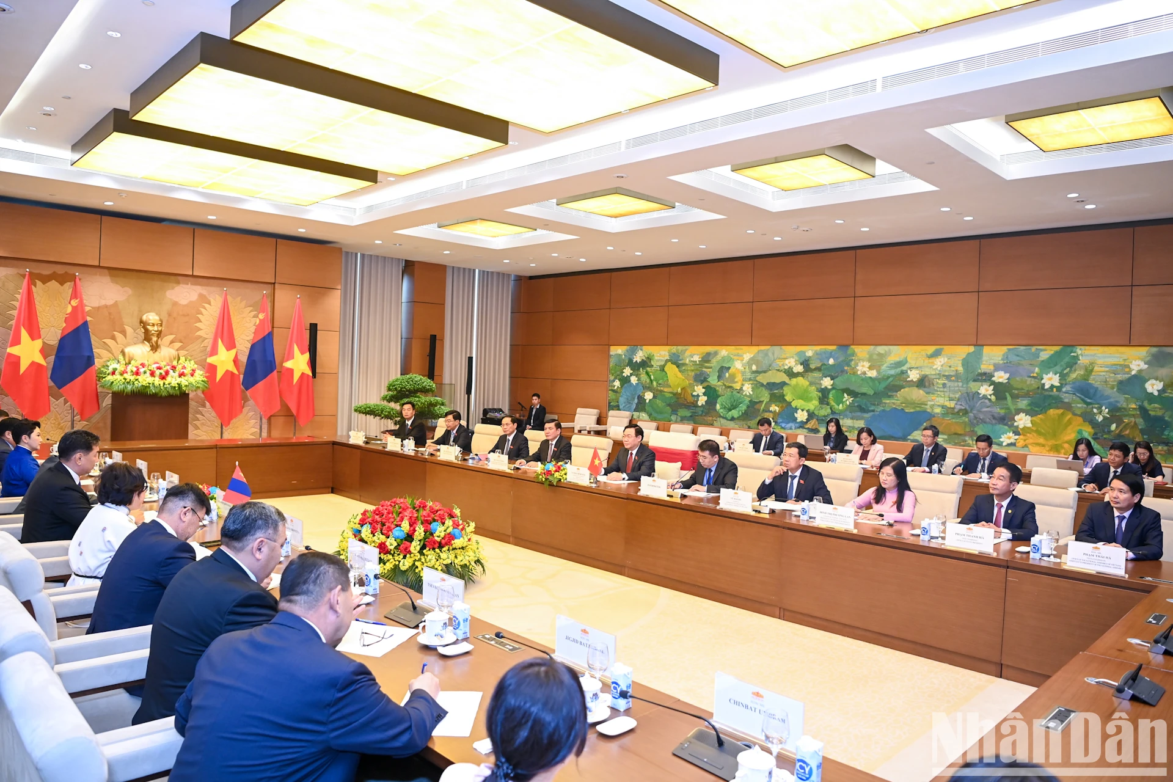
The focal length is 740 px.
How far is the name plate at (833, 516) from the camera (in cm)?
484.8
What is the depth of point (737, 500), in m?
5.320
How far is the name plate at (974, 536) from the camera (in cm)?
435.2
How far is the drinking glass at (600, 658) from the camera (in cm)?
230.7
